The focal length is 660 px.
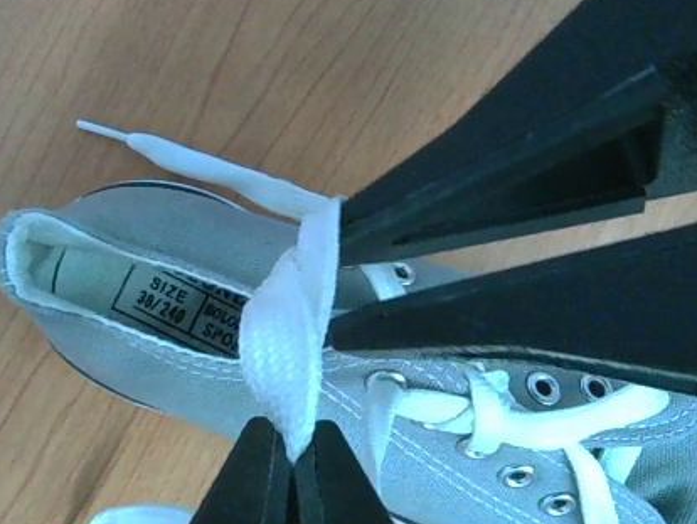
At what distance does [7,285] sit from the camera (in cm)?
13.2

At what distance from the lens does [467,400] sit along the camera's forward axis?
0.159 meters

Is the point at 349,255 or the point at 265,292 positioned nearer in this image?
the point at 265,292

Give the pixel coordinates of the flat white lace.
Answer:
[281, 336]

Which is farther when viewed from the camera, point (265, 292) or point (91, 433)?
point (91, 433)

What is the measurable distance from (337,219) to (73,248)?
71 mm

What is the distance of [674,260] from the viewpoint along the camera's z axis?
3.13 inches

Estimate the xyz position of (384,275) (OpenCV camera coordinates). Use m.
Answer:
(0.008, 0.003, 0.154)

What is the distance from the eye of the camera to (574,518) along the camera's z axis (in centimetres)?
19.0

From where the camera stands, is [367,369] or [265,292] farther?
[367,369]

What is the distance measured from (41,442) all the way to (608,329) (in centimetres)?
18.3

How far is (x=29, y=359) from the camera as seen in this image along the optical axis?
0.204m

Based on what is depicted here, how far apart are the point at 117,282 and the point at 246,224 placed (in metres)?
0.038

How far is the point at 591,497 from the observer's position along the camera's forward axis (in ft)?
0.591

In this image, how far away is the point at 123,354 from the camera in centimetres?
15.7

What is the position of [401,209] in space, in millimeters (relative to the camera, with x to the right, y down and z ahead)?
(8, -8, 106)

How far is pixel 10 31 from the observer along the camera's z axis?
0.205m

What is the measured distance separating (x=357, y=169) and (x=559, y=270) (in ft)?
0.473
